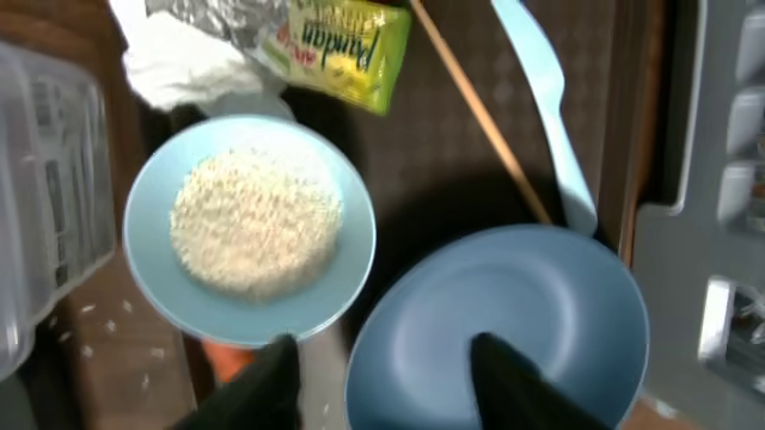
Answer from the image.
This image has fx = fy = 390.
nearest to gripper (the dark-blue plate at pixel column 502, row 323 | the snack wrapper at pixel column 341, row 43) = snack wrapper
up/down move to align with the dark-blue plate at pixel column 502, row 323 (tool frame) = 4.7 inches down
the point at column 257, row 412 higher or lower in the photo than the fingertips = lower
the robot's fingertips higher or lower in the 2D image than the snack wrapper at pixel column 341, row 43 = lower
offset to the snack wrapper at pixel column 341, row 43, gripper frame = 0.9 inches left, then 2.5 inches up, then 6.2 inches forward
